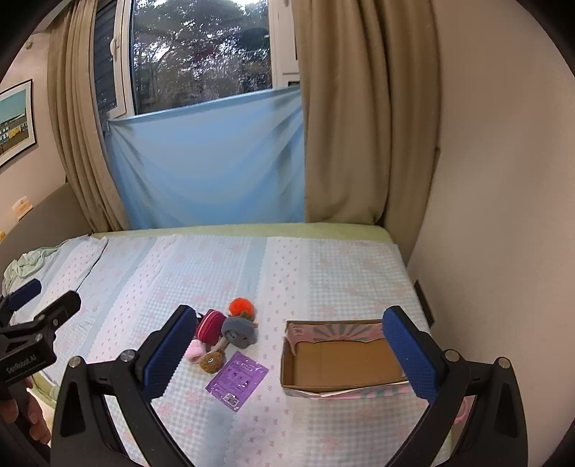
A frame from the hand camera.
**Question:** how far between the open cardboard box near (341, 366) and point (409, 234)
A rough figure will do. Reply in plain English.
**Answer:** roughly 28 inches

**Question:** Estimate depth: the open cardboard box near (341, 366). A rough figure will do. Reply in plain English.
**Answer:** The depth is 19 inches.

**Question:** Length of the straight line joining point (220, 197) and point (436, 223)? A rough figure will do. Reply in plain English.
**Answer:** Around 42 inches.

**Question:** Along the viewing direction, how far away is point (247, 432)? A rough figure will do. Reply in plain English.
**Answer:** Its depth is about 14 inches.

